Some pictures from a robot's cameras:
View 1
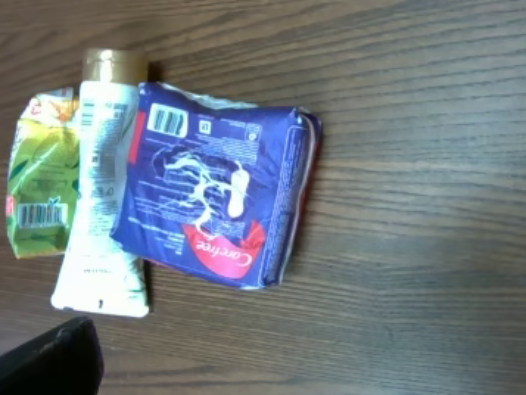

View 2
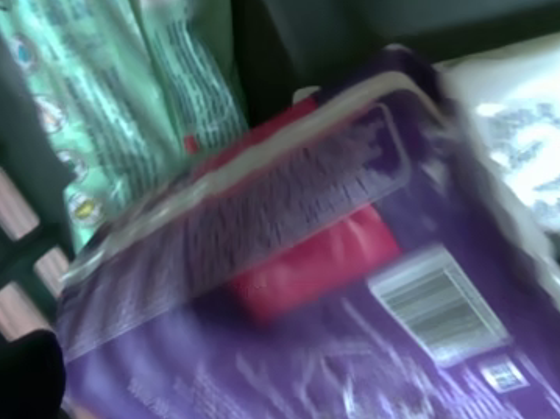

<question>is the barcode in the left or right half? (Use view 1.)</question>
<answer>left</answer>
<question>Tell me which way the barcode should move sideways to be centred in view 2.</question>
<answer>left</answer>
